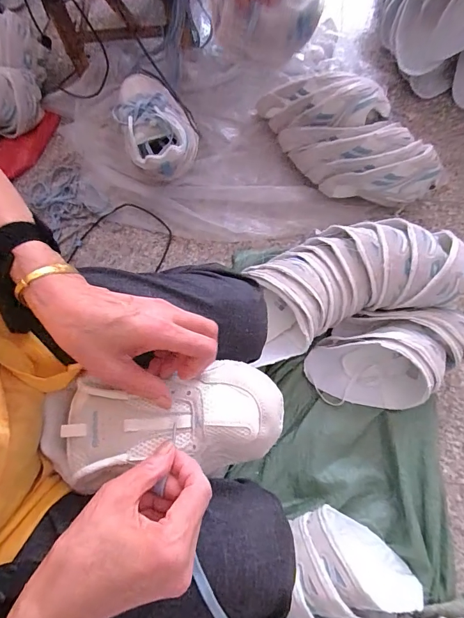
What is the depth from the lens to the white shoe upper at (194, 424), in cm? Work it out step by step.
Edge pixels: (40, 440), (283, 412)
Actual span across the line of sight ≈ 22.7 cm
Apparent span = √((283 - 40)² + (440 - 412)²) = 245 px
Focal length ≈ 360 px
Depth = focal length × actual span / apparent span = 360 × 22.7 / 245 = 33.4 cm
